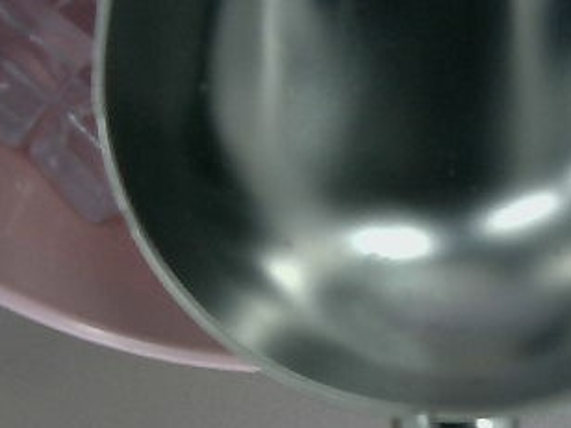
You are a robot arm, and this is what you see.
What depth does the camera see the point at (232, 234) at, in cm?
12.5cm
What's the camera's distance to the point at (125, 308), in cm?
16.3cm
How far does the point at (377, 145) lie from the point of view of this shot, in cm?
12.8cm
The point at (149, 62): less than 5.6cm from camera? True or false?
false
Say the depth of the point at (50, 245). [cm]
17.0cm
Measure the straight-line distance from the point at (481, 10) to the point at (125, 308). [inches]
3.3in
